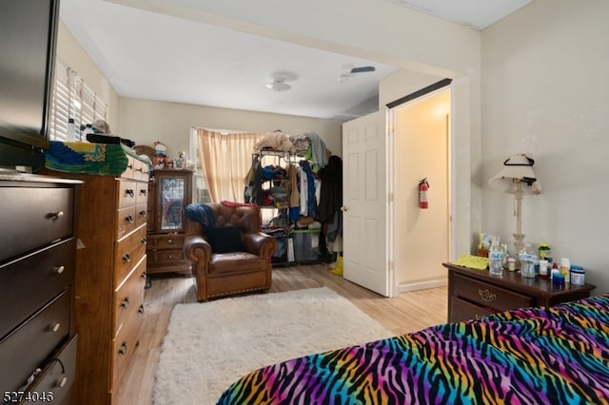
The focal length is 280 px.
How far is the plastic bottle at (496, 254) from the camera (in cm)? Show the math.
Opposite edges: (496, 236), (496, 275)
Real size: about 24.6 cm
Apparent size = 275 - 236 = 39 px
Distance from the camera = focal length * real size / apparent size = 280 * 24.6 / 39 = 176.6 cm
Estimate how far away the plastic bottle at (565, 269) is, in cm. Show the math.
Opposite edges: (565, 257), (565, 283)
Real size: about 14.6 cm
Apparent size = 283 - 257 = 26 px
Distance from the camera = focal length * real size / apparent size = 280 * 14.6 / 26 = 157.2 cm
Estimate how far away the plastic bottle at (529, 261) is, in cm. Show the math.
Opposite edges: (527, 243), (527, 278)
Real size: about 20.9 cm
Apparent size = 278 - 243 = 35 px
Distance from the camera = focal length * real size / apparent size = 280 * 20.9 / 35 = 167.2 cm
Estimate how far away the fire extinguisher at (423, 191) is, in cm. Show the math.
Opposite edges: (424, 177), (424, 209)
Real size: about 37.3 cm
Apparent size = 209 - 177 = 32 px
Distance from the camera = focal length * real size / apparent size = 280 * 37.3 / 32 = 326.4 cm
